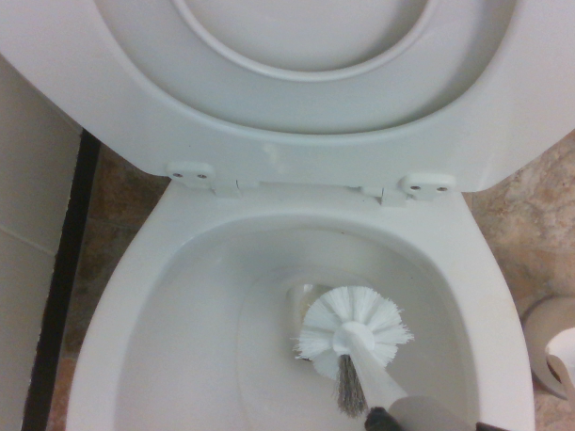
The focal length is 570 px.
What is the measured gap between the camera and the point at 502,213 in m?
0.85

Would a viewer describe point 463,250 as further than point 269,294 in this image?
No

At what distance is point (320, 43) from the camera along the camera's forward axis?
34.6cm

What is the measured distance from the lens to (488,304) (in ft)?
1.49

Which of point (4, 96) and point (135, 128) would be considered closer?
point (135, 128)

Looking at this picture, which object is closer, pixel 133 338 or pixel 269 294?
pixel 133 338

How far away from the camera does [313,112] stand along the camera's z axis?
0.39 m

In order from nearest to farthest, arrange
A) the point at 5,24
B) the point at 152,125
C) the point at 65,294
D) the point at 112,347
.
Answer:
the point at 5,24, the point at 152,125, the point at 112,347, the point at 65,294

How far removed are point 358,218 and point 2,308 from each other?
0.50m

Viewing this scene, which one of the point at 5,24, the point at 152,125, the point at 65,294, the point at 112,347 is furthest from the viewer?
the point at 65,294

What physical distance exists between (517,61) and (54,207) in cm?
70.4

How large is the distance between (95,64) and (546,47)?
0.863 ft

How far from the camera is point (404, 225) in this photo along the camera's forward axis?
19.00 inches

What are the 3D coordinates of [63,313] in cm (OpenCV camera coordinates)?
(-32.9, 14.5, 84.6)

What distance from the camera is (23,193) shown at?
76.2 centimetres

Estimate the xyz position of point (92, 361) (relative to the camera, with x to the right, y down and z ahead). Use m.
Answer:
(-0.160, 0.121, 0.474)

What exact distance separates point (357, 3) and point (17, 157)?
1.902 feet

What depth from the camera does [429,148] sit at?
1.307ft

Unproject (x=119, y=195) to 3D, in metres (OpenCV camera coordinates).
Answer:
(-0.263, -0.032, 0.897)

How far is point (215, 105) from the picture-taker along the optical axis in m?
0.40

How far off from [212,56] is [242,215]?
0.18 metres

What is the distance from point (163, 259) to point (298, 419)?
253mm

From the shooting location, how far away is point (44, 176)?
2.669ft
